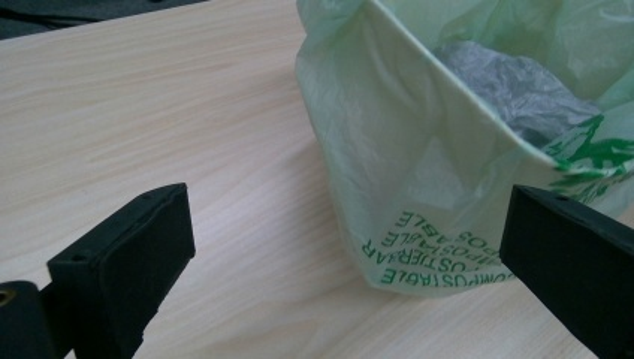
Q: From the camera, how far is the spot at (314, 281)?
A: About 21.8 centimeters from the camera.
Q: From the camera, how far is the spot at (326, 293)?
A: About 21.5 centimeters from the camera.
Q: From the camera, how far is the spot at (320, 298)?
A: About 21.3 centimeters from the camera.
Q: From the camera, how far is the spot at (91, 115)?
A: About 27.2 centimeters from the camera.
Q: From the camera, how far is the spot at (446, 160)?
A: About 12.7 centimeters from the camera.
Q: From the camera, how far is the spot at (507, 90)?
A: About 18.9 centimeters from the camera.
